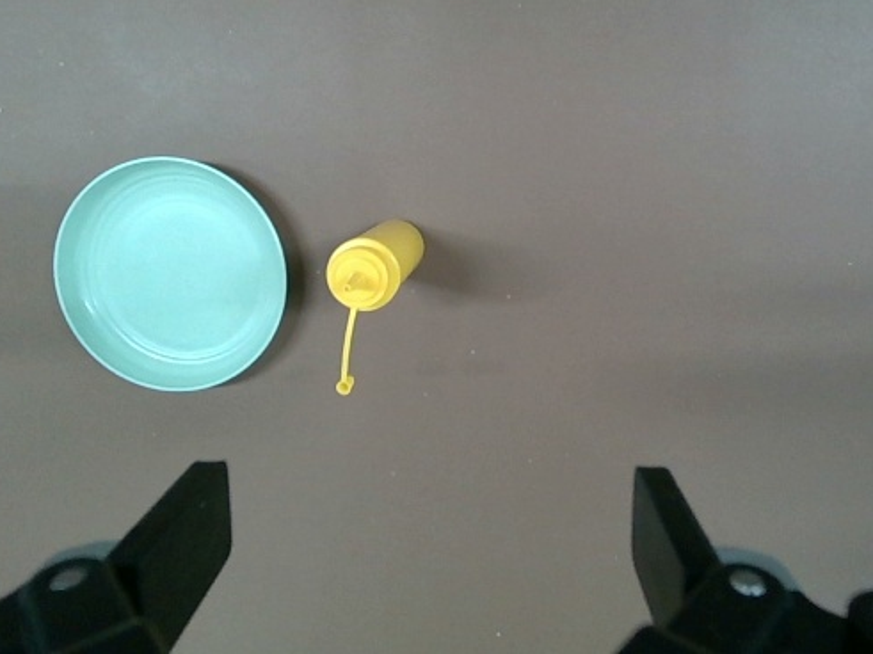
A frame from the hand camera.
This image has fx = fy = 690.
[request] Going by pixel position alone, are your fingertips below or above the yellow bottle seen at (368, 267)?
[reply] In the picture, the fingertips are below the yellow bottle seen at (368, 267).
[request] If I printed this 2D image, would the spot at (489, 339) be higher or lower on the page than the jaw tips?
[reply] In the 2D image, the spot at (489, 339) appears higher than the jaw tips.
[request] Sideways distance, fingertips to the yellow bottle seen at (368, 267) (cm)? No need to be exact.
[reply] Approximately 6 centimetres left.
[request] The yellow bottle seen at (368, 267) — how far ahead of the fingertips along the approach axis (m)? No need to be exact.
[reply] 0.27 metres ahead.
